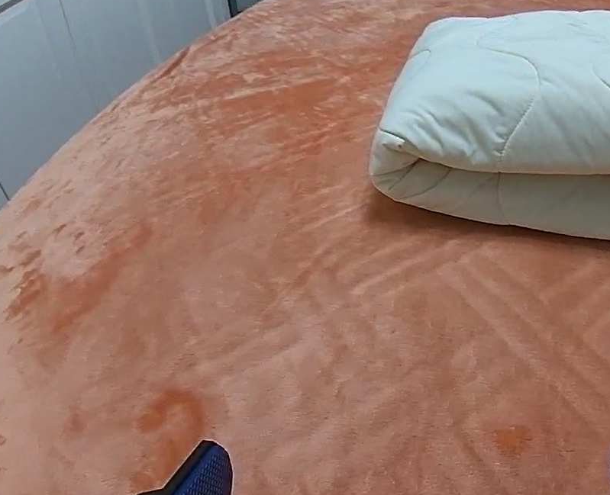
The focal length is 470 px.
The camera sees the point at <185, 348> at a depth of 27.4 centimeters.
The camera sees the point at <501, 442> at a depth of 19.2 centimeters.
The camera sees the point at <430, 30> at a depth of 42.1 centimeters.
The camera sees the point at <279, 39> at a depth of 69.9 centimeters.
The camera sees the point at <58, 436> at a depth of 24.3 centimeters.
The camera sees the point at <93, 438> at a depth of 23.8 centimeters.
